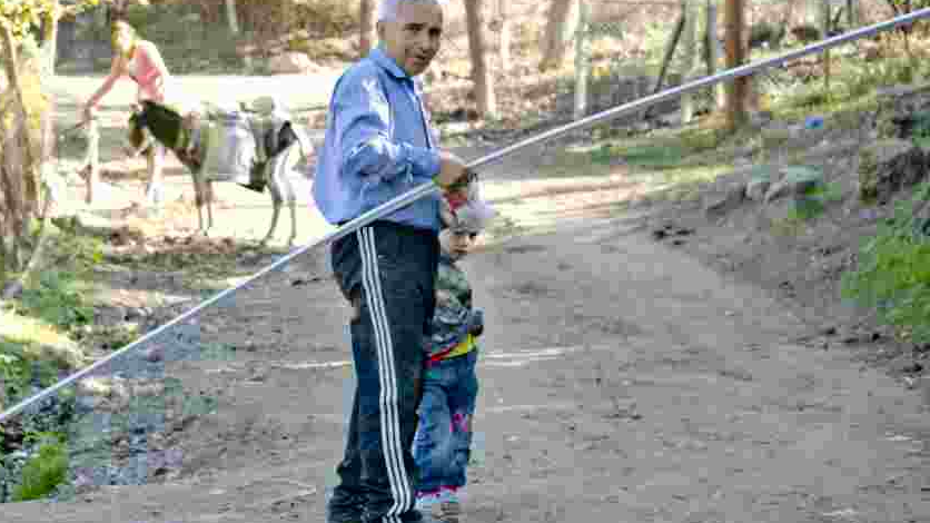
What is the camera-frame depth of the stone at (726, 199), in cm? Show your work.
Opposite edges: (705, 210), (746, 189)
Actual span across the view ≈ 41.0 cm
Apparent span = √((746 − 705)² + (210 − 189)²) = 46 px
Focal length ≈ 1750 px
Depth = focal length × actual span / apparent span = 1750 × 41.0 / 46 = 1559.8 cm
